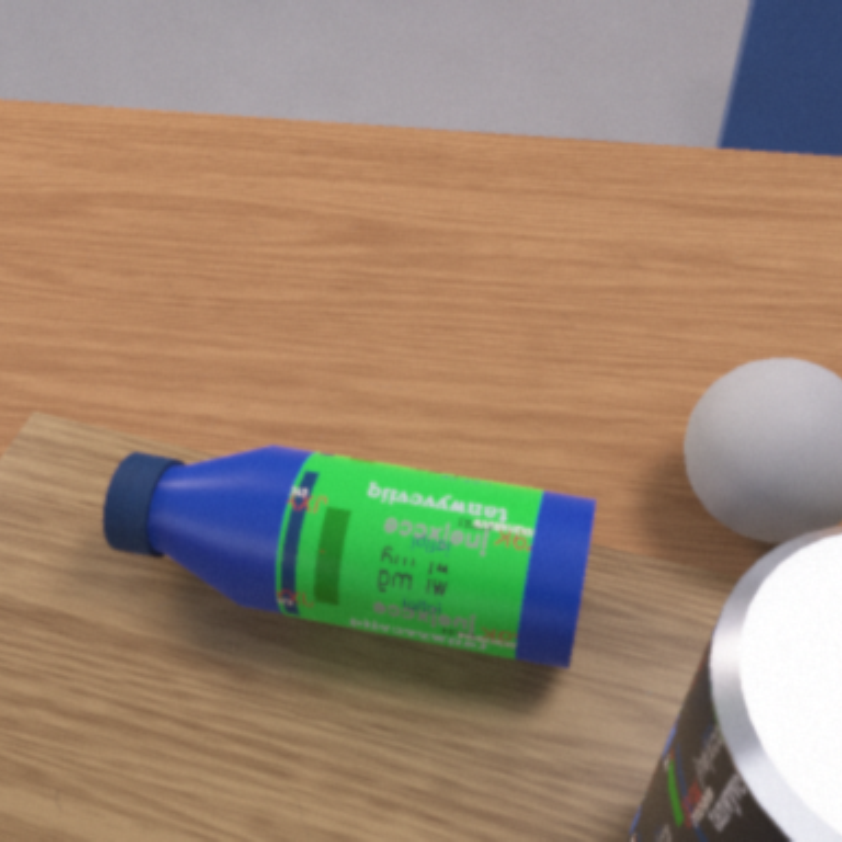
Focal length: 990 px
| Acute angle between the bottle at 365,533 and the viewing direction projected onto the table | 74 degrees |
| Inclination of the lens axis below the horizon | 51 degrees |
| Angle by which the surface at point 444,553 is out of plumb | 63 degrees |
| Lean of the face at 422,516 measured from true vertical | 85 degrees |
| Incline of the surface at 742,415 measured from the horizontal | 38 degrees |
